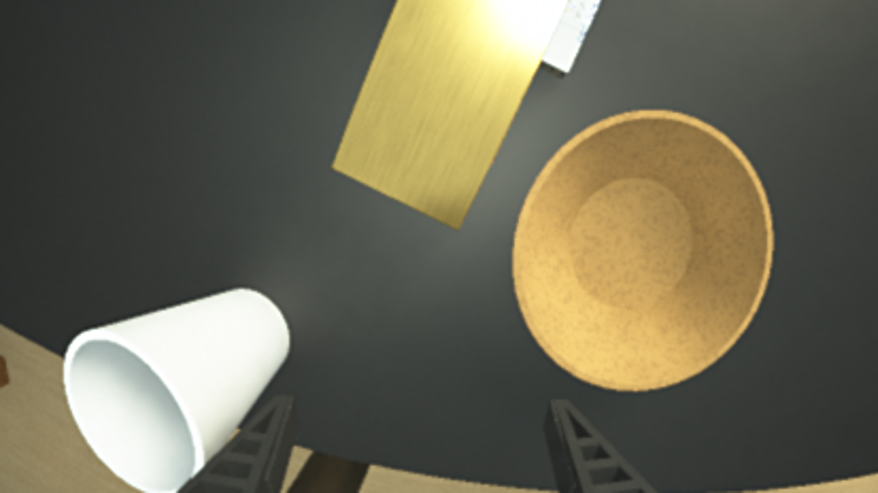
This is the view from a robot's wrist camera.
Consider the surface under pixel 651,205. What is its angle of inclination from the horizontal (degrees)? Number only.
0
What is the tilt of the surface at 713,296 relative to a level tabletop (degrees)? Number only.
50
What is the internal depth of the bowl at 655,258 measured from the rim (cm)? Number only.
3
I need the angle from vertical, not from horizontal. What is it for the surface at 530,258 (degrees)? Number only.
38
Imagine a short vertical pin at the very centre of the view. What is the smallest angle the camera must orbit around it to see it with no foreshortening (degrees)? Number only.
78
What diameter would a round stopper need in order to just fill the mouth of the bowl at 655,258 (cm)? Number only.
11
